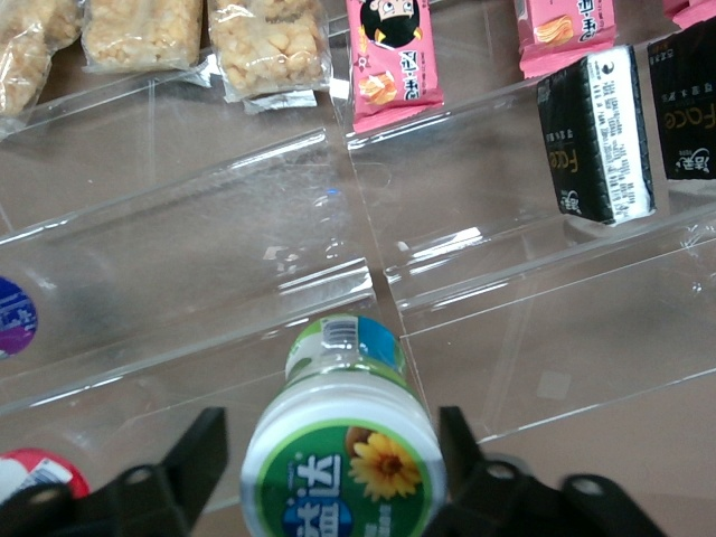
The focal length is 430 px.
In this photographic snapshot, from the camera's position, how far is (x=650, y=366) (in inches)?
14.18

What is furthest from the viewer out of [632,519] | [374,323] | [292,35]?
[292,35]

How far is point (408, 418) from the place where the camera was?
109 mm

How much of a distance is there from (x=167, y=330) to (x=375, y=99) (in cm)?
23.4

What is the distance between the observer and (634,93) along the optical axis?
181 millimetres

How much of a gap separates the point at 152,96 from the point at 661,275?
1.362 ft

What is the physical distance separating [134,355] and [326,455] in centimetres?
29.0

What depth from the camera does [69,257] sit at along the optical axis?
0.324m

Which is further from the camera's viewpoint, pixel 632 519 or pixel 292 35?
pixel 292 35

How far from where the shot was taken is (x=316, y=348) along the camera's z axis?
0.155m

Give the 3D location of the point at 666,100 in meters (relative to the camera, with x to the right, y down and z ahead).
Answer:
(0.154, -0.086, 0.217)

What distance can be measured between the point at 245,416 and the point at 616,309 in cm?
31.4

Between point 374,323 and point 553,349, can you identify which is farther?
point 553,349

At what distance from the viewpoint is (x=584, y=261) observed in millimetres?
341

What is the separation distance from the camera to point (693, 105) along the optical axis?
202 millimetres

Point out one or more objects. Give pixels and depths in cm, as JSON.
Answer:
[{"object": "green gum", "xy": [341, 461], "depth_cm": 10.8}]

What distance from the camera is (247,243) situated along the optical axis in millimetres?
327

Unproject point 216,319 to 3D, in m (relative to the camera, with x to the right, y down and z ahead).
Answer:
(-0.115, 0.039, 0.337)
